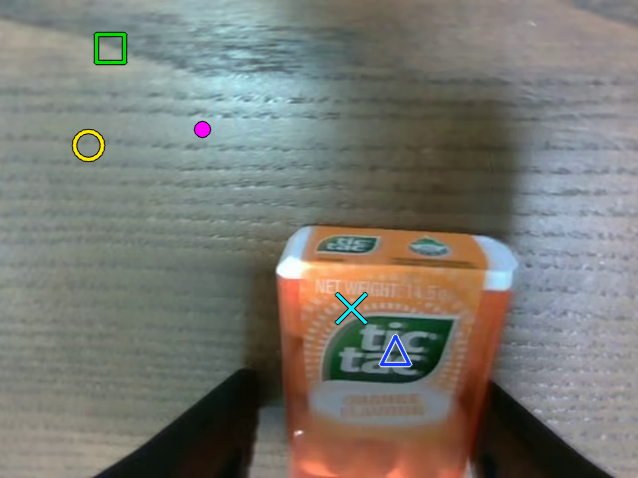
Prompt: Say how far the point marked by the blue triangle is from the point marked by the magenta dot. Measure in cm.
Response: 5.1 centimetres.

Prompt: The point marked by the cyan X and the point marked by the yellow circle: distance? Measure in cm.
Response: 5.5 centimetres.

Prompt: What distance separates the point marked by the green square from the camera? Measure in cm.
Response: 7.2 centimetres.

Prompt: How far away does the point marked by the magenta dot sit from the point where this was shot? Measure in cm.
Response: 7.7 centimetres.

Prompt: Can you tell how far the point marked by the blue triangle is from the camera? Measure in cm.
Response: 7.2 centimetres.

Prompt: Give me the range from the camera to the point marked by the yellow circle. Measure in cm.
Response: 7.9 centimetres.

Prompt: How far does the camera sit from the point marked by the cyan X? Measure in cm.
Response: 6.9 centimetres.

